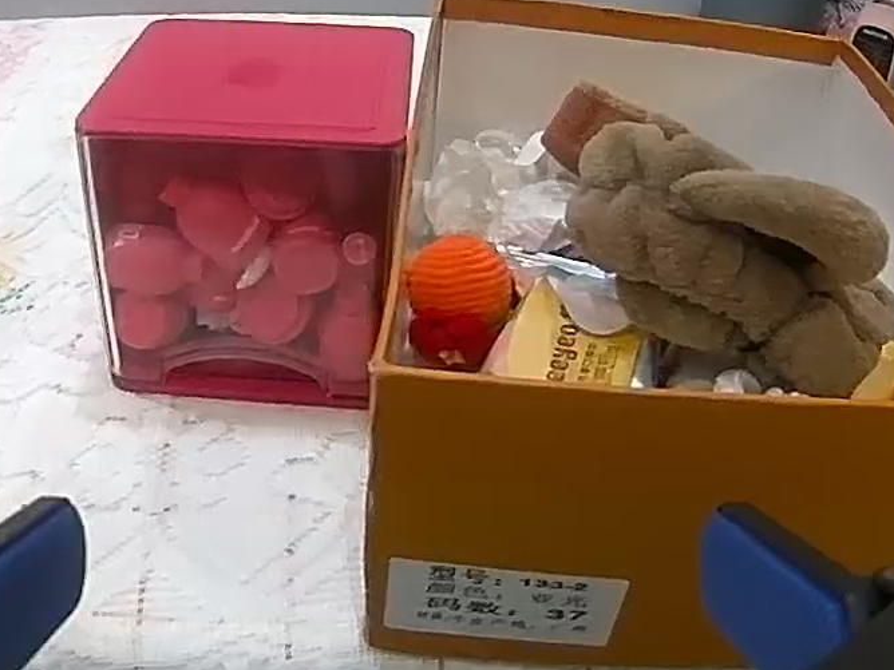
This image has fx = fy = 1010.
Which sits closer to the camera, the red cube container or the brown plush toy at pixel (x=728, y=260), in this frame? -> The brown plush toy.
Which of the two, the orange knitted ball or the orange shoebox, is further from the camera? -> The orange knitted ball.
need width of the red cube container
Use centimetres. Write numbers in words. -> Eleven centimetres.
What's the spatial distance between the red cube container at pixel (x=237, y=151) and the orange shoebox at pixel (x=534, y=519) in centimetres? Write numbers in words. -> Sixteen centimetres.
